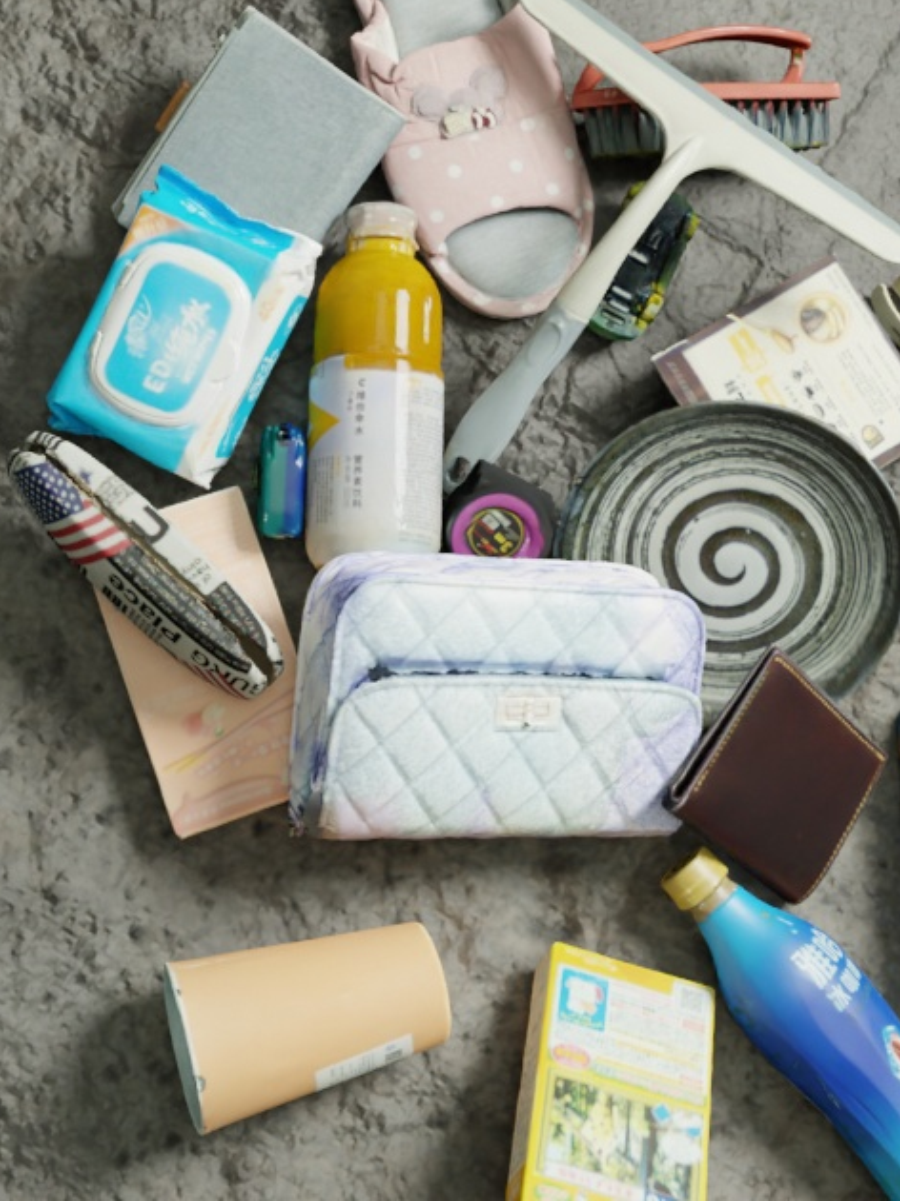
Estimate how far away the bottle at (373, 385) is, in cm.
88.2
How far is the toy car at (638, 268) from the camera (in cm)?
94.3
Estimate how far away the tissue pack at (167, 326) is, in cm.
85.9
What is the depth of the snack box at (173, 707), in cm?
86.3
